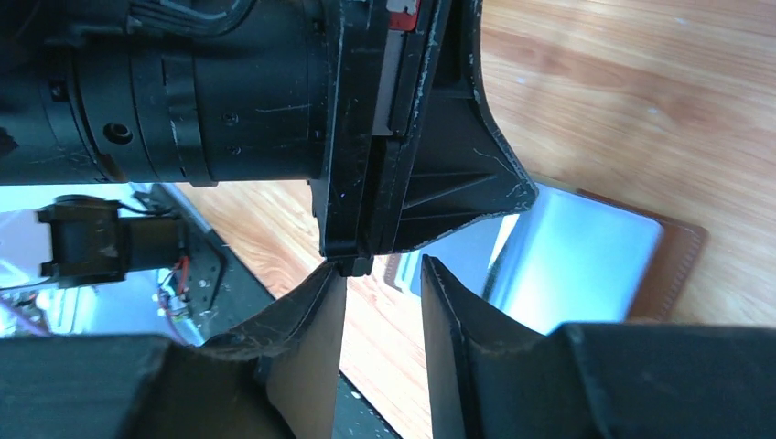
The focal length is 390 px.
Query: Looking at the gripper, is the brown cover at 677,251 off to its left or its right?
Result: Right.
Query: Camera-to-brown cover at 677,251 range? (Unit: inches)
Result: About 7.0 in.
